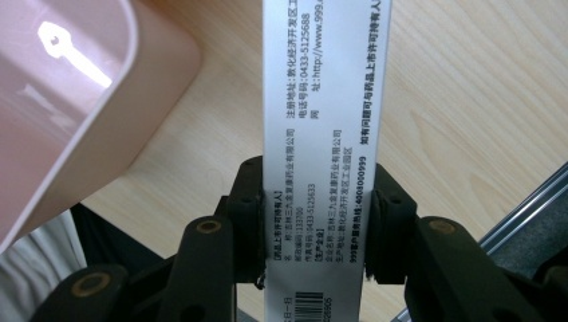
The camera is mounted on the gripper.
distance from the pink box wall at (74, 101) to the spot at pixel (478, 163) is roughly 0.366 m
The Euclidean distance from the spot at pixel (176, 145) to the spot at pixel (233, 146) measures 0.051 m.
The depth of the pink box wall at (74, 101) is 0.247 m.
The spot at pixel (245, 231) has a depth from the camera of 0.076 m.
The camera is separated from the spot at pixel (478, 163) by 0.269 m.
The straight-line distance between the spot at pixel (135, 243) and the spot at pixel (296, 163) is 0.349 m.
